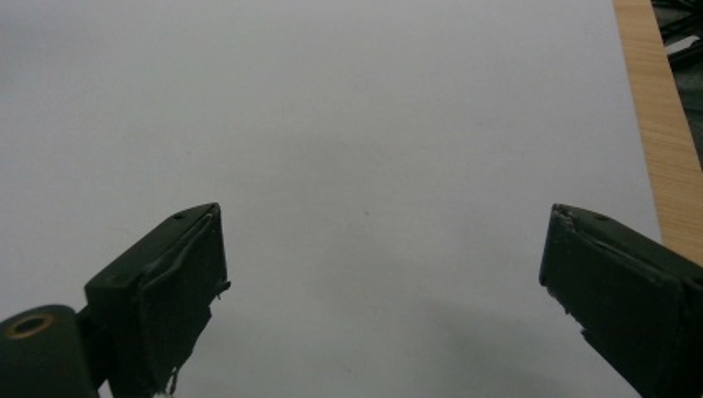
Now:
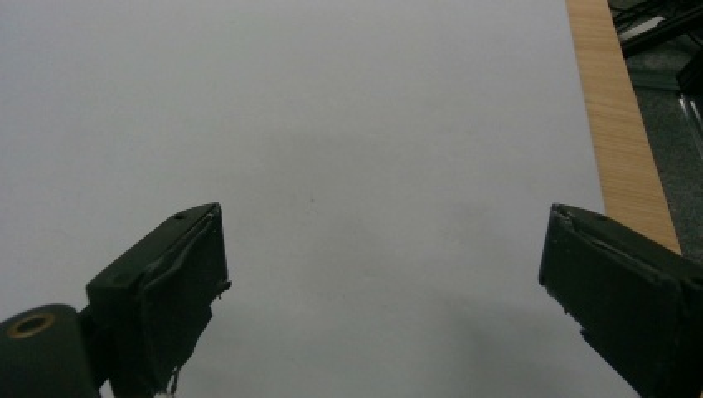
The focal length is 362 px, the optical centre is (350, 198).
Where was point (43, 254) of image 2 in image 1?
[109, 248]
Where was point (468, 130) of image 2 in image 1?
[521, 150]
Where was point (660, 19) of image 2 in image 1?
[695, 39]
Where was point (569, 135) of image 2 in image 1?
[623, 161]
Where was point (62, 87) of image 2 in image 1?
[124, 86]
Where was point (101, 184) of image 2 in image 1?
[163, 184]
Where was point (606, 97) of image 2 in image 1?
[657, 122]
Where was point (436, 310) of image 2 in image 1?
[491, 330]
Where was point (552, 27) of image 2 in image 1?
[605, 50]
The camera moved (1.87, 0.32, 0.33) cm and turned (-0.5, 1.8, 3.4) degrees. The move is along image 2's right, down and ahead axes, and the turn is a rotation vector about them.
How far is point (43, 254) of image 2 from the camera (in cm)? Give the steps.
In image 1: (109, 248)
Lens distortion: small
Without the rotation = (109, 248) rotated by (0.5, -1.8, -3.4) degrees = (96, 261)
Parallax in x = 96 - 43 = 53 px
Pixels from centre = 96 - 350 = -254 px
Depth = (focal length × move right - pixels from centre × move ahead) / parallax = (362 × 1.87 - (-254) × 0.33) / 53 = (676.94 - (-83.82)) / 53 = 760.76 / 53 = 14.4 cm
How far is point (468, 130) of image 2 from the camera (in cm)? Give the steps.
In image 1: (521, 150)
Lens distortion: small
Without the rotation = (521, 150) rotated by (0.5, -1.8, -3.4) degrees = (504, 138)
Parallax in x = 504 - 468 = 36 px
Pixels from centre = 504 - 350 = 154 px
Depth = (focal length × move right - pixels from centre × move ahead) / parallax = (362 × 1.87 - 154 × 0.33) / 36 = (676.94 - 50.82) / 36 = 626.12 / 36 = 17.4 cm
